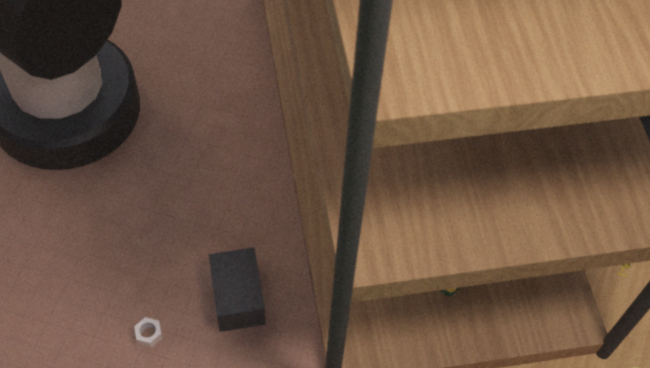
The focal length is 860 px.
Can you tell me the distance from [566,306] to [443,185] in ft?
0.558

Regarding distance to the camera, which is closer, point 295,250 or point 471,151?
point 471,151

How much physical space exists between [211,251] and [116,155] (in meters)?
0.111

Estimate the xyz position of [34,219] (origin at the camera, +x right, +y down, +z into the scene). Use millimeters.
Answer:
(-206, 25, 613)

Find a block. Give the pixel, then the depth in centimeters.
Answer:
(237,289), 56.1 centimeters

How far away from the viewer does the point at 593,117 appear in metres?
0.329

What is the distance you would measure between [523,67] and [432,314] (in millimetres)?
274

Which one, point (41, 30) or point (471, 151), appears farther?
point (41, 30)

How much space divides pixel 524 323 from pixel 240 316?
185mm

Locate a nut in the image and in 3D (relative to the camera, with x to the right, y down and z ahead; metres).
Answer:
[146, 325], at (-0.118, 0.093, 0.568)

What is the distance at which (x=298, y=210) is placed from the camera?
0.620 meters

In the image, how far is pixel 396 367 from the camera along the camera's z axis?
21.42 inches

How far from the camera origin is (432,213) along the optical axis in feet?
1.466

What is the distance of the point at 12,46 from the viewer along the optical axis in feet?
1.690

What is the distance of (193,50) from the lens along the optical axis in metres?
0.702

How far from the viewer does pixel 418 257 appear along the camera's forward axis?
433mm

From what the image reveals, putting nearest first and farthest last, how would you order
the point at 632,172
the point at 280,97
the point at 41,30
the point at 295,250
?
1. the point at 632,172
2. the point at 41,30
3. the point at 295,250
4. the point at 280,97

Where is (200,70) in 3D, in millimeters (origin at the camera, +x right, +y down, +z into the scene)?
(-100, -91, 692)

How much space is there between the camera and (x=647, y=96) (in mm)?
323
